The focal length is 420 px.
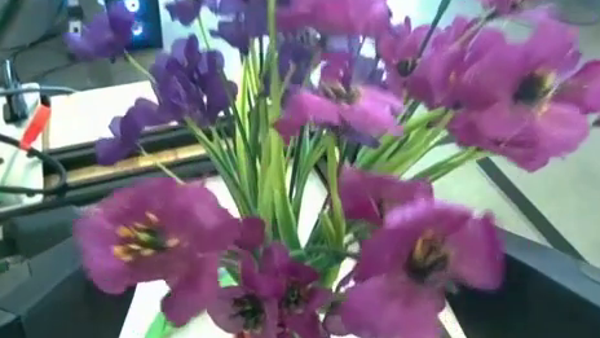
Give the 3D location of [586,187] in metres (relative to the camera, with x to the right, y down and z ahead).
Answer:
(1.162, 0.072, 1.836)

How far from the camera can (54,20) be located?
5.861 feet

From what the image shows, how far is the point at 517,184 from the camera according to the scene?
1.789 meters

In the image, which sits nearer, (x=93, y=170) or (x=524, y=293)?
(x=524, y=293)

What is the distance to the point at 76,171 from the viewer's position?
1.339 ft

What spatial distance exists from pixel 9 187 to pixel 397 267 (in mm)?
404

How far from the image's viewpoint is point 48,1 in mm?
1882

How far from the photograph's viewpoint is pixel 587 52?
2.602m

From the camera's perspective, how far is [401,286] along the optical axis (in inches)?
3.41

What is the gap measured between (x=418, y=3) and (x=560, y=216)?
62.99 inches

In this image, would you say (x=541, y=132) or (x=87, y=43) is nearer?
(x=541, y=132)

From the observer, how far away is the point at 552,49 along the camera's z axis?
123 mm

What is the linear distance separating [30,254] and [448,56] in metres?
0.210

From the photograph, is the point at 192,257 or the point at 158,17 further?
the point at 158,17

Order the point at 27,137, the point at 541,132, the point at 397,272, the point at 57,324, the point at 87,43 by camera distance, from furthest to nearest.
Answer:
the point at 27,137, the point at 87,43, the point at 541,132, the point at 397,272, the point at 57,324

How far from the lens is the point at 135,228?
0.254 feet

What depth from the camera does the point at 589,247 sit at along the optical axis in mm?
1620

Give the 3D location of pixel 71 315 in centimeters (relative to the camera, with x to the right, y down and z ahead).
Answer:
(-3.9, 2.5, 6.8)

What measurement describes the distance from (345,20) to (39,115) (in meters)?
0.427

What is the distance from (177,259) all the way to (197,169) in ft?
1.204

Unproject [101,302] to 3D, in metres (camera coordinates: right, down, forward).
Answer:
(-0.038, 0.026, 0.077)

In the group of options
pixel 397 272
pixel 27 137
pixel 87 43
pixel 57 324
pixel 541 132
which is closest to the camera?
pixel 57 324
